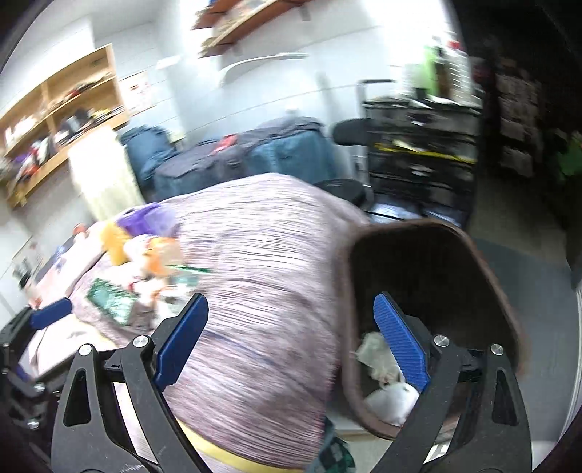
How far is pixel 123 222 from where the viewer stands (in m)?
0.349

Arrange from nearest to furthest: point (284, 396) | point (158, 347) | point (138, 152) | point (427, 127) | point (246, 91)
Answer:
point (158, 347)
point (284, 396)
point (427, 127)
point (246, 91)
point (138, 152)

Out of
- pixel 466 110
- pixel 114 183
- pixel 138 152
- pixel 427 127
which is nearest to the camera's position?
pixel 466 110

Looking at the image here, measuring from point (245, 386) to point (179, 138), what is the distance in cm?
306.6

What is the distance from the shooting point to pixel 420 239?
0.331 metres

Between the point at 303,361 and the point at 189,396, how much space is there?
106 millimetres

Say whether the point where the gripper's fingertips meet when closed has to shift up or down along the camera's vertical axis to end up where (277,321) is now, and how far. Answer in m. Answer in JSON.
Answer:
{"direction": "down", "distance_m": 0.039}

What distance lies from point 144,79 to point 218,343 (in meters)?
3.333

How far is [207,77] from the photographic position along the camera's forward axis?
1.628 m

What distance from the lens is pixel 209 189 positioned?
1.697 ft

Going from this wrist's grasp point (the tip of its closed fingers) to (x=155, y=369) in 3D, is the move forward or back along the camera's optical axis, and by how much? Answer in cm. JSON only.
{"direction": "back", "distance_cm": 7.2}

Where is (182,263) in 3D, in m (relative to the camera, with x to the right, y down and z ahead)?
(-0.168, 0.042, 0.314)

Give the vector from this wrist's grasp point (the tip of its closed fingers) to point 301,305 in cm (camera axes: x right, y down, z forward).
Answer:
(0.7, 3.1, 8.2)

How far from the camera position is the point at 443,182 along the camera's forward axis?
521mm

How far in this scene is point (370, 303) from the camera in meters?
0.425

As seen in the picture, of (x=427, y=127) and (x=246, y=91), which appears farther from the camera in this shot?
(x=246, y=91)

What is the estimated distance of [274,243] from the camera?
0.891 feet

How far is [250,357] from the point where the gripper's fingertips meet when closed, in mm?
77

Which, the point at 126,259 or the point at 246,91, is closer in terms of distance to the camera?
the point at 126,259

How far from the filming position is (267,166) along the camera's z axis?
900 millimetres

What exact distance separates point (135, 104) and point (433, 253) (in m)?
3.262

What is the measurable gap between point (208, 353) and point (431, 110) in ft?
2.107

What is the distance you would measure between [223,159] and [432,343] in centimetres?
94.1

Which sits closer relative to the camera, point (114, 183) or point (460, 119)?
point (460, 119)

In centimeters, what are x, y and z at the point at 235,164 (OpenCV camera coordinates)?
(-23.2, -29.1, 86.2)

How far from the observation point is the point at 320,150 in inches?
43.31

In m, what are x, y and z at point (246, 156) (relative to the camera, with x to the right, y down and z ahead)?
(-0.185, -0.320, 0.861)
